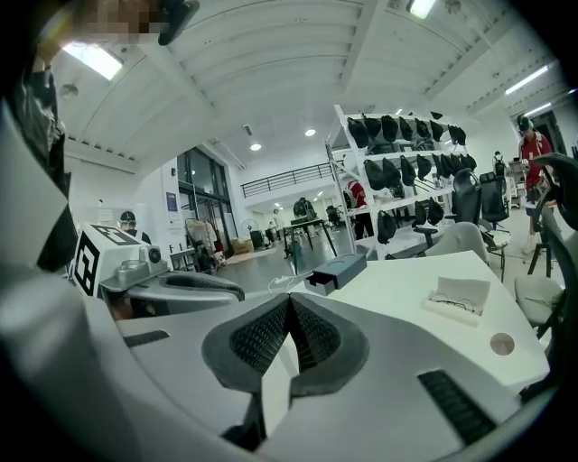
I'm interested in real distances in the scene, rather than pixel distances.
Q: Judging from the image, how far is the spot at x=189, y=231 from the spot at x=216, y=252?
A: around 46.2 inches
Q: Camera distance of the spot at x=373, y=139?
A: around 39.1 inches
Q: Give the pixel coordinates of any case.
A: x=336, y=271
